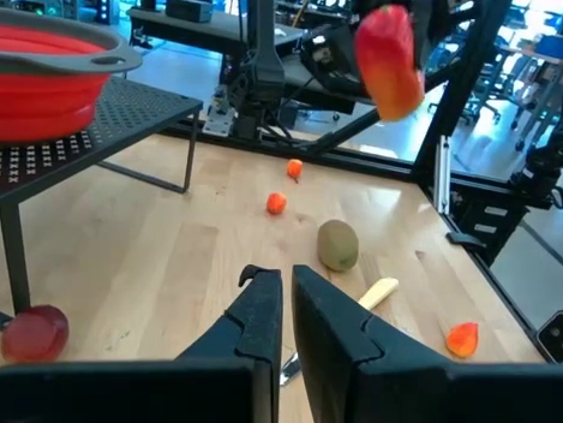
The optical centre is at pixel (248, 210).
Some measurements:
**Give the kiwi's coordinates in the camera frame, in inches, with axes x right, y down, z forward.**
(4.3, 1.3, 18.8)

